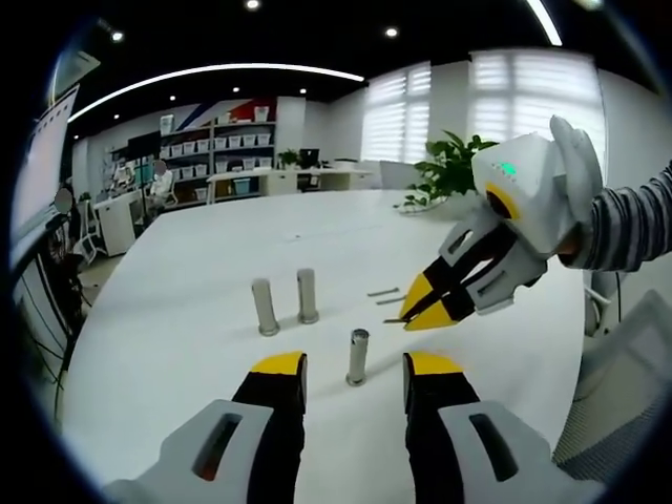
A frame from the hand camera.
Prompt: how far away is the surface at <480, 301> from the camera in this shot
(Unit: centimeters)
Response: 14.3

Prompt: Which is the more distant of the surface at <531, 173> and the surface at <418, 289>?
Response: surface at <418, 289>

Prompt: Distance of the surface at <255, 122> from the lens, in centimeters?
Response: 389.3

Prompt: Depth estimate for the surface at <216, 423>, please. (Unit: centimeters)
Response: 4.3

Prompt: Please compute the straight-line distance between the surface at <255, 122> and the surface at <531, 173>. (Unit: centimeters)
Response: 524.9

